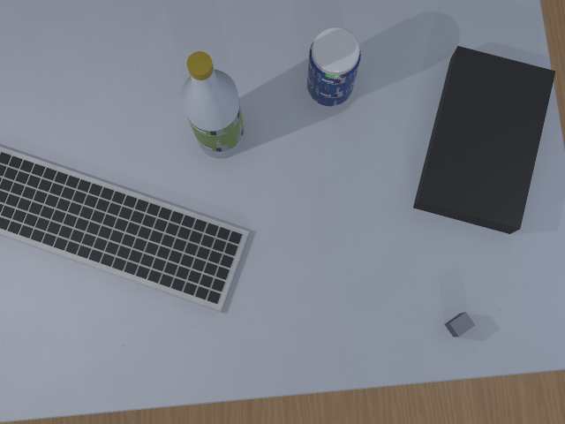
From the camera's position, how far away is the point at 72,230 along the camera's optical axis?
113.5 cm

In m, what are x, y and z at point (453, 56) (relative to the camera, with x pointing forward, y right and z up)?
(1.163, 0.266, 0.242)

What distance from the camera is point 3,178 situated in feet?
3.76

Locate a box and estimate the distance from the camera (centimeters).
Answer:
[485, 140], 111.7 centimeters

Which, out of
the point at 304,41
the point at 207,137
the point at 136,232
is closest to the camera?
the point at 207,137

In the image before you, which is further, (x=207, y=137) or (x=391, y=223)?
(x=391, y=223)

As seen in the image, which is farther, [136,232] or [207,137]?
[136,232]

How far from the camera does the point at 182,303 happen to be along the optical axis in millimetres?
1128

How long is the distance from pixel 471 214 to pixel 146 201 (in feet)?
1.60

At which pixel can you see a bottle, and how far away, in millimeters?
(213, 108), 963 millimeters

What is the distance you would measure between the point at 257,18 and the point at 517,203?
503 mm

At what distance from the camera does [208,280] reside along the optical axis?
1117mm

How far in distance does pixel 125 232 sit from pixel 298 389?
35.1cm

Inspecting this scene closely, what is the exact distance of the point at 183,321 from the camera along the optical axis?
1123 mm

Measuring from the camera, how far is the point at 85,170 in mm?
1166

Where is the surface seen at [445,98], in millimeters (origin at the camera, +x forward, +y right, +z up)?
(1130, 247, 172)

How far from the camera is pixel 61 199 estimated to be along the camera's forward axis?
1.14 meters

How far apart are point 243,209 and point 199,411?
76.5cm

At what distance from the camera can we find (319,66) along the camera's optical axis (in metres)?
1.05
